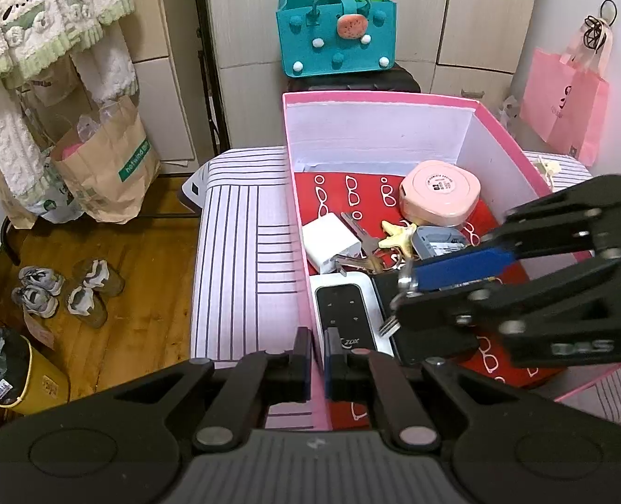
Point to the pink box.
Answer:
[300,256]

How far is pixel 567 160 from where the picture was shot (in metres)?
0.452

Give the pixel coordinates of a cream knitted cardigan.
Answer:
(26,29)

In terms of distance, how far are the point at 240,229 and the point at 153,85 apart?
1.022 meters

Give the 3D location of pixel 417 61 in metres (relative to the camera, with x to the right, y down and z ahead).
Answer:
(0.350, -0.632, 0.982)

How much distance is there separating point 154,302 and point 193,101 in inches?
29.22

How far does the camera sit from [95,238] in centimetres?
118.7

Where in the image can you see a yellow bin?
(17, 372)

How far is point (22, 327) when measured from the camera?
759 mm

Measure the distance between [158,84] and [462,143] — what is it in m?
1.083

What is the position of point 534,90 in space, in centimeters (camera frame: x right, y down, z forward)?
(70.3, -51.1, 83.8)

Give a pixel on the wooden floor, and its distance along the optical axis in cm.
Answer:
[142,265], 111.5 cm

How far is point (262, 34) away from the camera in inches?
33.91

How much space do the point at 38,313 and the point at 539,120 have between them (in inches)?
70.54

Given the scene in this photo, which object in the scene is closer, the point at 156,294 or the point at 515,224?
the point at 515,224

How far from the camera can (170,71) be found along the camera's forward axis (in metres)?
0.999

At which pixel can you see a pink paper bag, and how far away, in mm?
(565, 103), 725 mm

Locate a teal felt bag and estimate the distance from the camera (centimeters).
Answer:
[333, 38], 74.1 centimeters

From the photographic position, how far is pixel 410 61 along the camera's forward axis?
982 millimetres

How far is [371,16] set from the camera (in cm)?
70.3

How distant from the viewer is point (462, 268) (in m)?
0.168

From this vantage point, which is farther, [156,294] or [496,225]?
[156,294]
